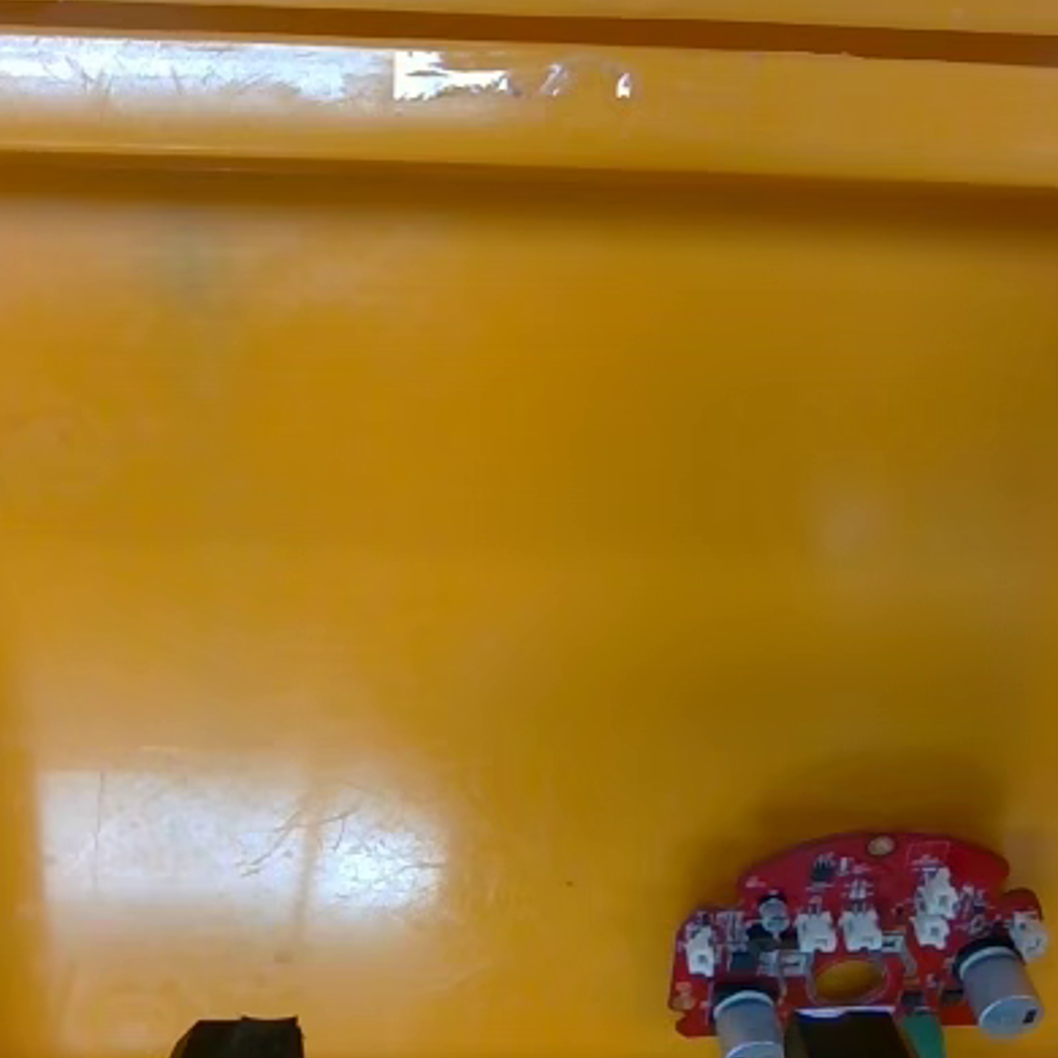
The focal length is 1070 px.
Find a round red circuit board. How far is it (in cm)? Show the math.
Location: (864, 939)
Edge pixels: (672, 979), (1043, 916)
Size in the image = √((1043 - 672)² + (979 - 916)²) = 376 px
Actual size ≈ 9.3 cm
Depth = focal length × actual size / size in the image = 1070 × 9.3 / 376 = 26.5 cm
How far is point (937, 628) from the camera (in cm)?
24.2
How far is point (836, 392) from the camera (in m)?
0.22
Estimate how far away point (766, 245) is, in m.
0.21
